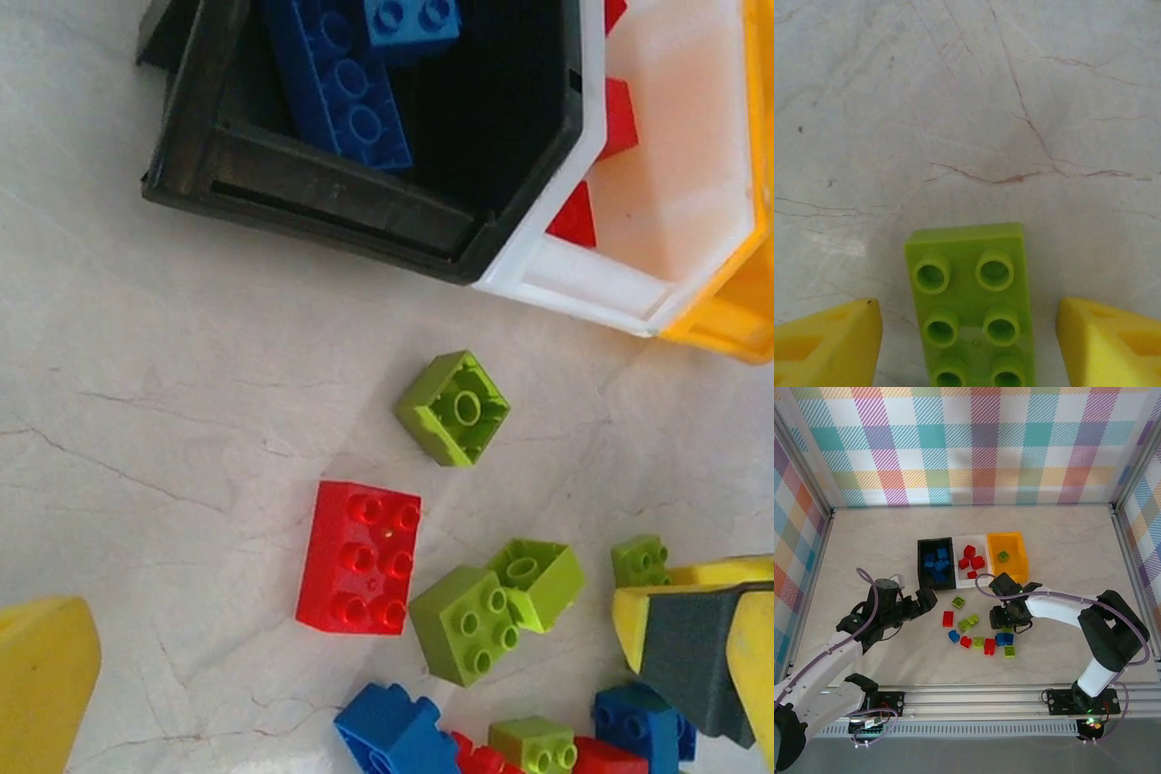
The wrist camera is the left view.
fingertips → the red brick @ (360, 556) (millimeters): 117
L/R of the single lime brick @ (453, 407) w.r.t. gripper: right
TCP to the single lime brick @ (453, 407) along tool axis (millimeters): 141
